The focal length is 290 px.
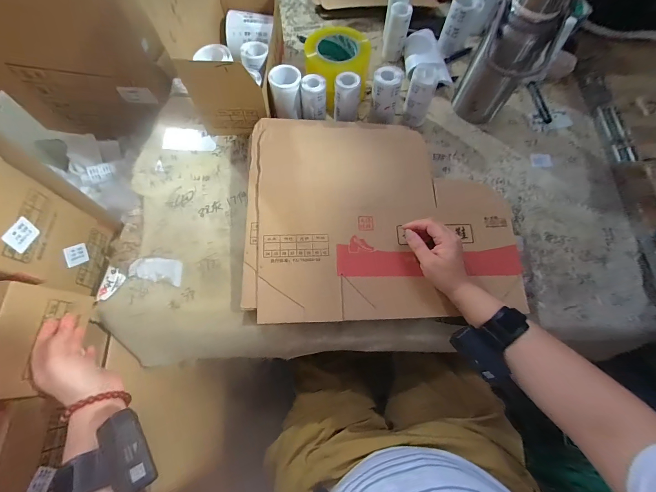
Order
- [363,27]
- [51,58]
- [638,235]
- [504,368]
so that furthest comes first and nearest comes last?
[51,58] → [363,27] → [638,235] → [504,368]

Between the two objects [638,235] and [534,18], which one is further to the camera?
[638,235]

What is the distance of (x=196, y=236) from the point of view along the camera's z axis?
1.616ft

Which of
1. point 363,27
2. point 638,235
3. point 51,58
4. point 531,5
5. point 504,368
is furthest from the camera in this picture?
point 51,58

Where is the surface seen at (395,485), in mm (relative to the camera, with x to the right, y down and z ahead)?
(84, 297, 358)

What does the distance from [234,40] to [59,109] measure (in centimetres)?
75.3

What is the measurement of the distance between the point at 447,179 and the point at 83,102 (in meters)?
1.144

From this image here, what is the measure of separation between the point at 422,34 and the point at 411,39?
24mm

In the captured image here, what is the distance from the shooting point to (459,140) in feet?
1.980

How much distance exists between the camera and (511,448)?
494 millimetres

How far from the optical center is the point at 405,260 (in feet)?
1.466

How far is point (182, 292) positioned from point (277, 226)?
0.603 feet

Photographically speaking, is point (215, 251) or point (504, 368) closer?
point (504, 368)

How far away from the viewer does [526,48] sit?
0.475 m

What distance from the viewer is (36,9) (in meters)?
0.758

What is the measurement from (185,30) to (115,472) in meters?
0.608

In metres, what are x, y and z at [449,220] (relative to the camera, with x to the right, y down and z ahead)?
(0.206, -0.043, 0.490)

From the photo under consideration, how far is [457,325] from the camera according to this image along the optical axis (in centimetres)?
48.1

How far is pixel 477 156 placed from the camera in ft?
1.883

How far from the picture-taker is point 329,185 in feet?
1.613

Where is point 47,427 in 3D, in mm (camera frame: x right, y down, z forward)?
(-368, 237, 378)

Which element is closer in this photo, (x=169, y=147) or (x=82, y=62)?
(x=169, y=147)

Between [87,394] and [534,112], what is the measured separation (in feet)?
3.026
